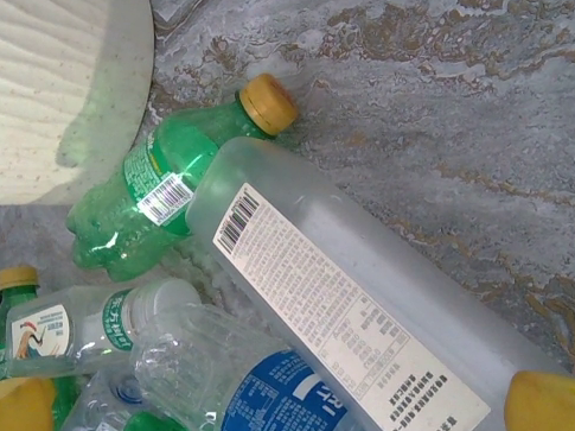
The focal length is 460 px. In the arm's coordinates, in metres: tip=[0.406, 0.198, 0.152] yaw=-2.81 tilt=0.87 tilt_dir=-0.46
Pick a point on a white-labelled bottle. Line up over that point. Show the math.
White-labelled bottle: at (356, 329)
Going straight down, the gripper lands at: (425, 352)
Gap right in the image ≈ -0.024 m
Gap up in the image ≈ 0.006 m
Image right, in the arm's axes = (cos(yaw), sin(yaw)) = (cos(-2.81), sin(-2.81)) = (-0.946, -0.326)
Image up, in the arm's axes = (-sin(yaw), cos(yaw)) = (0.326, -0.946)
Move = gap right * image right + gap up * image up = -0.024 * (-0.946, -0.326) + 0.006 * (0.326, -0.946) = (0.025, 0.002) m
Target = tip + move = (0.406, 0.198) + (0.025, 0.002) = (0.431, 0.200) m
Distance to move = sqrt(0.025^2 + 0.002^2) = 0.025 m
Already lined up (within 0.02 m)? 0.025 >= 0.02, so no
